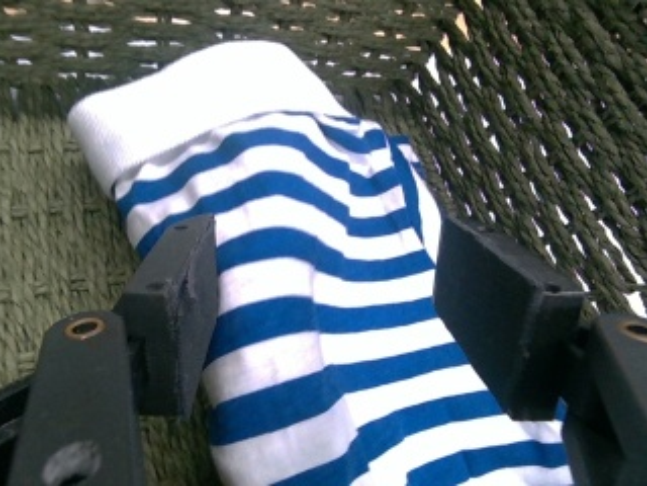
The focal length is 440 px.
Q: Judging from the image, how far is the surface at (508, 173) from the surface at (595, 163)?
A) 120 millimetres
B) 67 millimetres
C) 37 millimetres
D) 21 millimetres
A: C)
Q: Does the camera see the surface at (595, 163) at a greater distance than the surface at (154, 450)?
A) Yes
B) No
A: A)
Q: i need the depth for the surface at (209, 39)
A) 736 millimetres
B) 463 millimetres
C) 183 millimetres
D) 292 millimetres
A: C)
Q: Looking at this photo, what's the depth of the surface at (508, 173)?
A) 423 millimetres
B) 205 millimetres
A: B)
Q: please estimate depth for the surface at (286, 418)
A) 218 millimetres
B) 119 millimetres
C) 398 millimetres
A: B)
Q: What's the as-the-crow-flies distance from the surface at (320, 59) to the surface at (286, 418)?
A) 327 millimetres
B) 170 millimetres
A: B)
